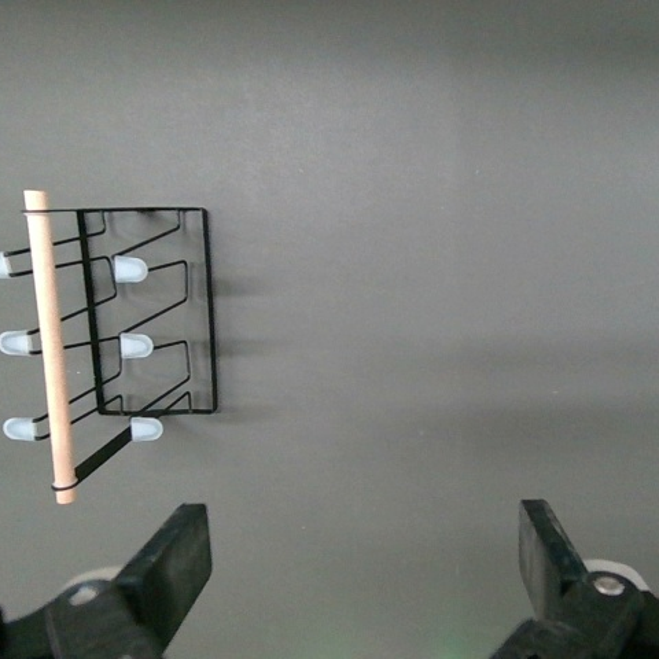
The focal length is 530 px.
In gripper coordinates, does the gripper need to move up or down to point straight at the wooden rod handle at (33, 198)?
Up
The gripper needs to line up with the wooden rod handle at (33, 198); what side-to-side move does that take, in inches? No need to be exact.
Left: 9 in
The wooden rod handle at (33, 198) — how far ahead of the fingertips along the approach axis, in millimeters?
198 mm
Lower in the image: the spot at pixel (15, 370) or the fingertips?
The fingertips
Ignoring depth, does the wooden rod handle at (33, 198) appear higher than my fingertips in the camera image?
Yes
